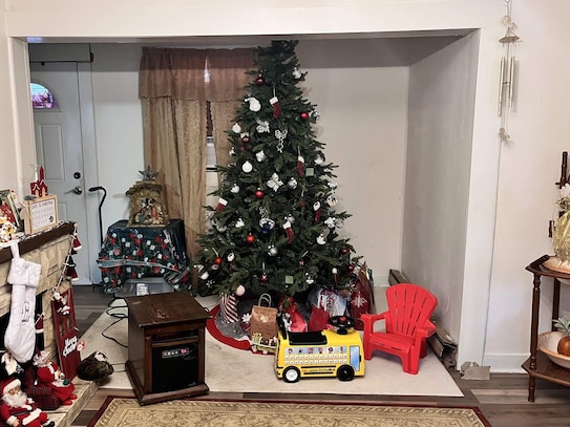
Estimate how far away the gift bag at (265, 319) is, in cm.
349.4
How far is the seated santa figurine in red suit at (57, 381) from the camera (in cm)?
262.3
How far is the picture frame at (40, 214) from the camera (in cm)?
271.5
